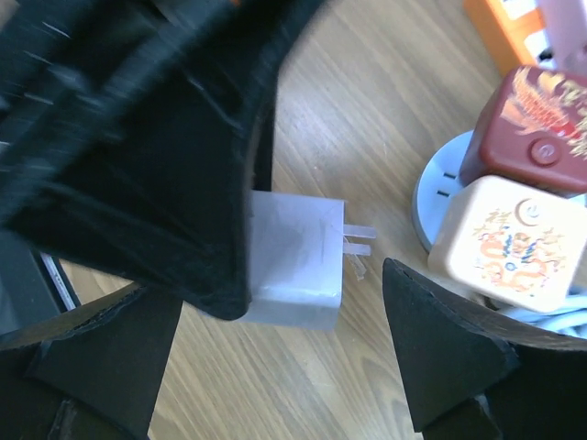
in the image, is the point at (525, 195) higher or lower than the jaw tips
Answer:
The point at (525, 195) is higher in the image.
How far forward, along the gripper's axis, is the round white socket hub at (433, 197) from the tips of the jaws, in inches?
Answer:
Approx. 3.3 inches.
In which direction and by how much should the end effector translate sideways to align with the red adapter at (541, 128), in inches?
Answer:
From here, 5.0 inches to the right.
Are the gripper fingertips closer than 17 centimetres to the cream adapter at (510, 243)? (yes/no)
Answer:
yes
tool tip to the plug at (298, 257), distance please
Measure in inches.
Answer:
Around 0.4 inches to the plug at (298, 257).
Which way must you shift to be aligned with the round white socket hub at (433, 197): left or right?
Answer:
Right for the round white socket hub at (433, 197).
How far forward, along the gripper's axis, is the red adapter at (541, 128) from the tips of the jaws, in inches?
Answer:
The red adapter at (541, 128): 2.6 inches.
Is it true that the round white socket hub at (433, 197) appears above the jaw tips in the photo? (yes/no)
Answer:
Yes.
